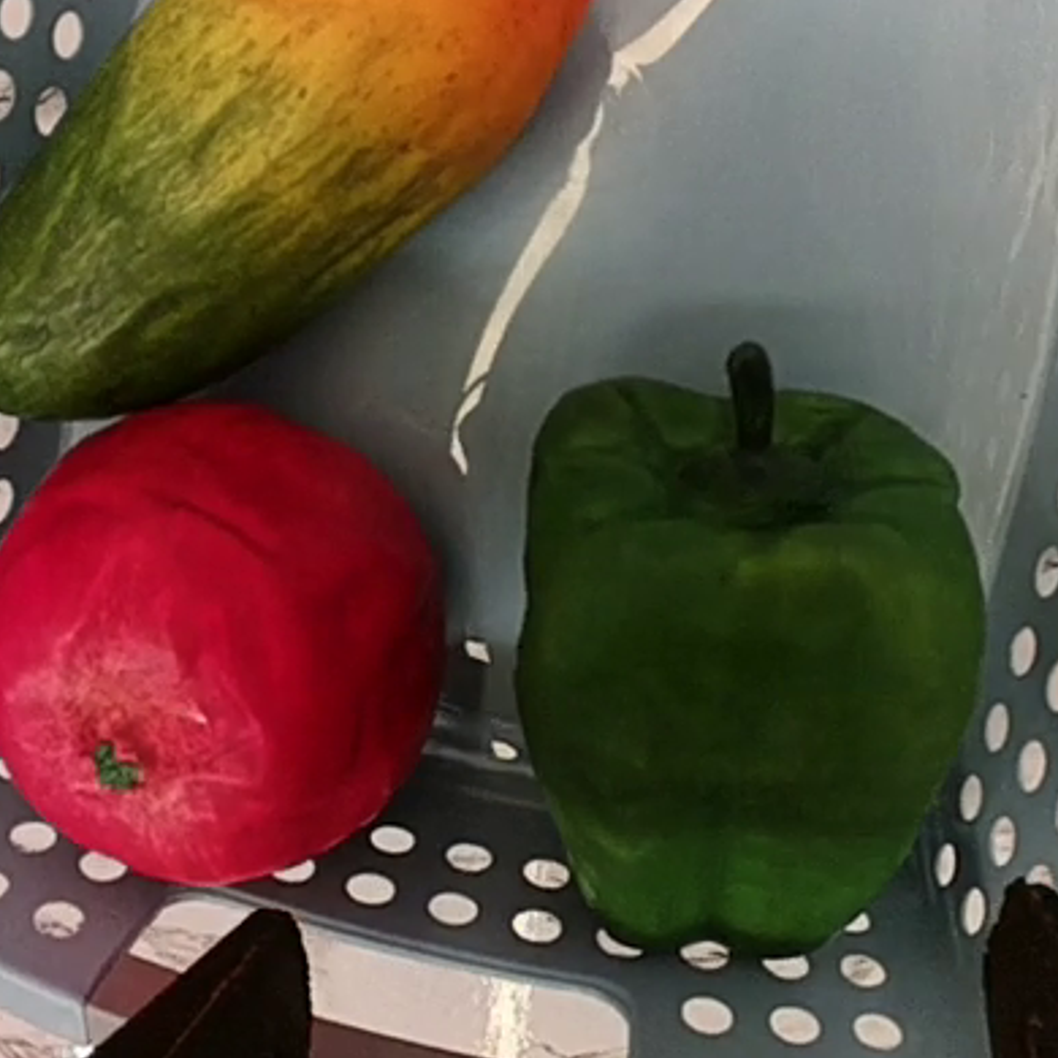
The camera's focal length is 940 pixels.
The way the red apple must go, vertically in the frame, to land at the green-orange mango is up.
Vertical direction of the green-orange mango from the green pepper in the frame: up
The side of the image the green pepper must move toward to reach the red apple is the left.
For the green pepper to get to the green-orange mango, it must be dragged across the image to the left.
